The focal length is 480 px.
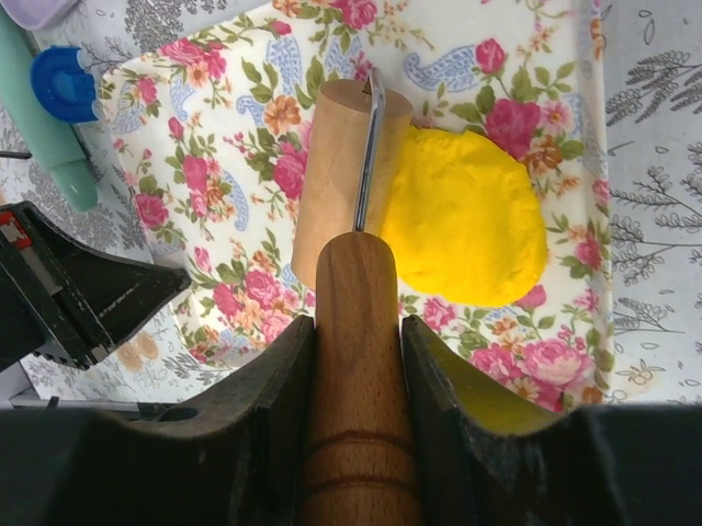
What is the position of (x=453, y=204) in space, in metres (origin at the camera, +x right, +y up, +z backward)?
(0.044, 0.025, -0.203)

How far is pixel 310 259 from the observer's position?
0.726ft

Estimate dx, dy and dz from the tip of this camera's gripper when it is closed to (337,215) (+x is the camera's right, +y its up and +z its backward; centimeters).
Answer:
(-0.9, 4.0, -5.5)

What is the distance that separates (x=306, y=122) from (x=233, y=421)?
209 millimetres

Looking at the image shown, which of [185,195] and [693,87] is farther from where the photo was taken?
[185,195]

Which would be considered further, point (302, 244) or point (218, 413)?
point (302, 244)

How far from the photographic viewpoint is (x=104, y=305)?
30.2 centimetres

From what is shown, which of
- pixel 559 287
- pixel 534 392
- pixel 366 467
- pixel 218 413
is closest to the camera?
pixel 218 413

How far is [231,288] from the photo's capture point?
336 mm

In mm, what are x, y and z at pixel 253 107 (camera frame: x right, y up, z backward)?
(-54, 87, -268)

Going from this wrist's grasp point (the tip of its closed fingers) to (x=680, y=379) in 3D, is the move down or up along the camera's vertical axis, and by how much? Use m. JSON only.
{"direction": "down", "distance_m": 0.032}

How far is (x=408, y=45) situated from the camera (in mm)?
212

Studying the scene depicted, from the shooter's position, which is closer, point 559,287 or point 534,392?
point 559,287

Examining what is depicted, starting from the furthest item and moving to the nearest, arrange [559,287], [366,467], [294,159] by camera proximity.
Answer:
[294,159], [559,287], [366,467]

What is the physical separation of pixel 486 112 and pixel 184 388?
0.35 m

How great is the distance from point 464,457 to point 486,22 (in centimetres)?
18.4

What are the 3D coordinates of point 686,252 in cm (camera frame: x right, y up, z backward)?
(13.7, 0.4, -18.8)

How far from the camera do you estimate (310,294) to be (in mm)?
295

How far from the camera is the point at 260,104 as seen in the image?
26.5 cm

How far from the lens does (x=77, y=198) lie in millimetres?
362

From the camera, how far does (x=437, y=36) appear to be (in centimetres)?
20.5

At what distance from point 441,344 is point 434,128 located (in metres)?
0.13

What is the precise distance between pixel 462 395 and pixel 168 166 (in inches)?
11.45

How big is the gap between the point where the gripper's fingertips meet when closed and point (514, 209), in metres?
0.09

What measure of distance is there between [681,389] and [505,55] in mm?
167

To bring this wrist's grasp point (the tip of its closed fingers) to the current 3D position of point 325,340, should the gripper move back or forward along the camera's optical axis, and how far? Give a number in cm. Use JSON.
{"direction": "back", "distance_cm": 2.3}

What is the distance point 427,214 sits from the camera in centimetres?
21.0
